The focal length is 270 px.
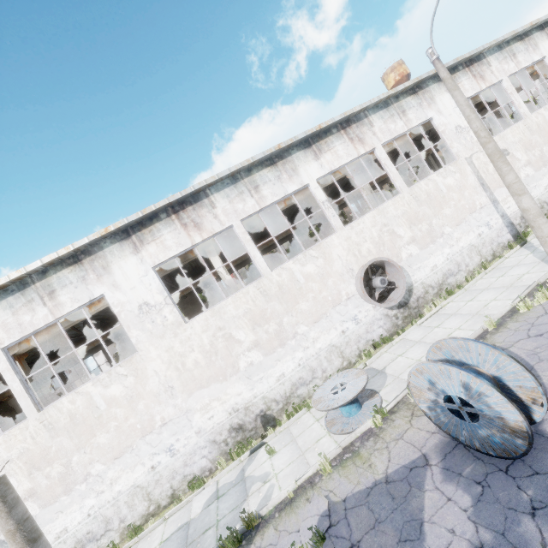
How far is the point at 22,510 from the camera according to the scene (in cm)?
552

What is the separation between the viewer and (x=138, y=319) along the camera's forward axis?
10.6m

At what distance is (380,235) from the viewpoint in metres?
13.0

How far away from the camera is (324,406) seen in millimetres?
8523

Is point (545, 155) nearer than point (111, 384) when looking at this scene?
No

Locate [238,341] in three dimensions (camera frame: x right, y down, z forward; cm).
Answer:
(-145, 275, 1120)

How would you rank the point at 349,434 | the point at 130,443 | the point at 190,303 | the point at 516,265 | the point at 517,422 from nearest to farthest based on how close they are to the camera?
the point at 517,422
the point at 349,434
the point at 130,443
the point at 516,265
the point at 190,303

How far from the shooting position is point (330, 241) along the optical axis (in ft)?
41.1

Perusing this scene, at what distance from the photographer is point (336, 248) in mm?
12523

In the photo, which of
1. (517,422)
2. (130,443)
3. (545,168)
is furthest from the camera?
(545,168)

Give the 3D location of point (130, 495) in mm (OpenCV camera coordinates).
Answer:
(-5140, 7933, 9820)

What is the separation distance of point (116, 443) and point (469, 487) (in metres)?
10.8

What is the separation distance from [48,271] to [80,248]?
1.42 metres

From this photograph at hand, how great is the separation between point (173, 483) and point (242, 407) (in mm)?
3555

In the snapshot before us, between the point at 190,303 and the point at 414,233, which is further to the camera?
the point at 190,303

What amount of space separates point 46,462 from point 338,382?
10.5 meters

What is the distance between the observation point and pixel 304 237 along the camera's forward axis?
94.0 ft

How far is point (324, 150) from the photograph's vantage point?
13.1 meters

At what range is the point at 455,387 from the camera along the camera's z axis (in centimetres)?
515

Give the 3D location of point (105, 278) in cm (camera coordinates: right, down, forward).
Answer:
(-651, 18, 1060)

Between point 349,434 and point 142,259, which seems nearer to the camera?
point 349,434

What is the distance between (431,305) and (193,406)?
444 inches

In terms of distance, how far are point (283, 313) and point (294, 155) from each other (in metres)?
7.31
